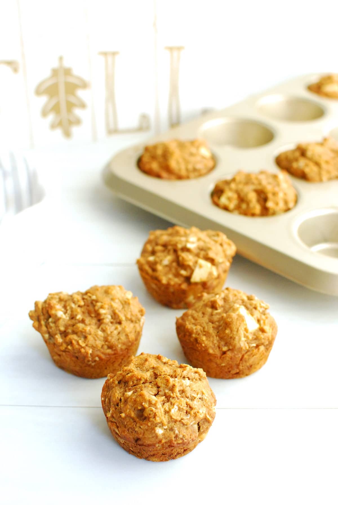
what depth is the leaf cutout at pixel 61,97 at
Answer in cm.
Along the camera's viewing axis, the leaf cutout at pixel 61,97 is 100 cm out.

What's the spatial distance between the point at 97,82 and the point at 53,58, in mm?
The Euclidean distance from the point at 97,82 to the point at 53,58 measures 59 mm.

